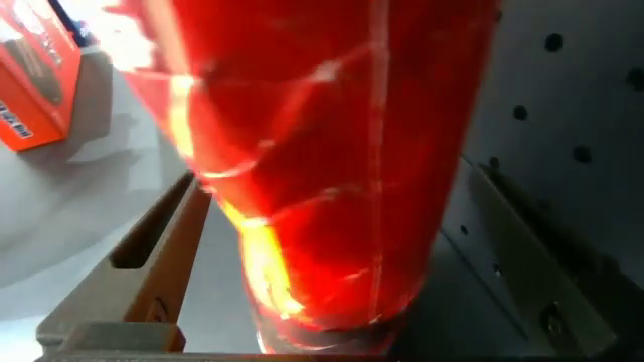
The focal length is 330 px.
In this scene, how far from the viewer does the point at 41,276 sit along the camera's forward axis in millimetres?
202

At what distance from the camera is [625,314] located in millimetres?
66

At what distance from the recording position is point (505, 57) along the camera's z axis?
110mm

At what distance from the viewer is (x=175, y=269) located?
0.089m

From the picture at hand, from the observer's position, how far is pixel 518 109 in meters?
0.113

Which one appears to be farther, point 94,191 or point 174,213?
point 94,191

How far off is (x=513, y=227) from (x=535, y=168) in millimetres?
37

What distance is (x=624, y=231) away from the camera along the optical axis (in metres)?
0.097

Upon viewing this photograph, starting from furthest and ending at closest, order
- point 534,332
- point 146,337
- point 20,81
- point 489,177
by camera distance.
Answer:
point 20,81
point 489,177
point 534,332
point 146,337

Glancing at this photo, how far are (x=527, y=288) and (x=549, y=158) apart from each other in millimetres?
47

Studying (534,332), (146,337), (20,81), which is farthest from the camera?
(20,81)

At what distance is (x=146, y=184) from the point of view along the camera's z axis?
0.827 feet

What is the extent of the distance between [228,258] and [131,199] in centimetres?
9.6

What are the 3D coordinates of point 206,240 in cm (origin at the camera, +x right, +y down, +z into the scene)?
(-7.4, 4.0, 21.6)

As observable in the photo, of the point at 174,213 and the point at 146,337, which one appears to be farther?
the point at 174,213

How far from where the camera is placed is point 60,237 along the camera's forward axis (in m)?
0.221

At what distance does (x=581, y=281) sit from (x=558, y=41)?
67 millimetres

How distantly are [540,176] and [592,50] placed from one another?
4.4 centimetres

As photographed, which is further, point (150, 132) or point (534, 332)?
point (150, 132)

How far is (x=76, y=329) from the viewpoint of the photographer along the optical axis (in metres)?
0.061

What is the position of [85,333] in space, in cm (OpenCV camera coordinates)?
(-4.3, 2.8, 6.0)

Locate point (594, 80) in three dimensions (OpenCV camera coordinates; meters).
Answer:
(0.074, -0.027, 0.089)
